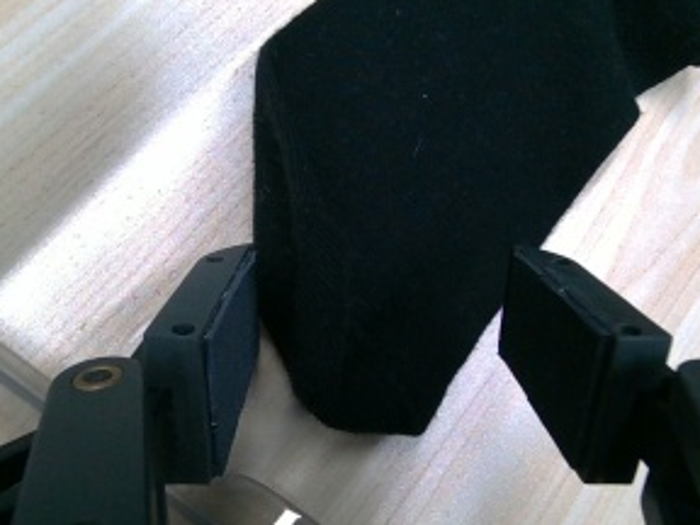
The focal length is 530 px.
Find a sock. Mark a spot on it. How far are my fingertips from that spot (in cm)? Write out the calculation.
Where the fingertips would meet: at (394, 295), depth ≈ 11.2 cm
Sock: at (446, 108), depth ≈ 12.0 cm
Forward = object depth − fingertip depth = 12.0 − 11.2 = 0.8 cm
Right of the fingertips ≈ 1.3 cm
Down from the fingertips ≈ -4.3 cm
Total distance = √(forward² + right² + down²) = √(0.8² + 1.3² + (-4.3)²) = 4.6 cm
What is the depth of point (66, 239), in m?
0.105
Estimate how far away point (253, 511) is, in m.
0.105
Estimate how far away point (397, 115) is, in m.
0.115
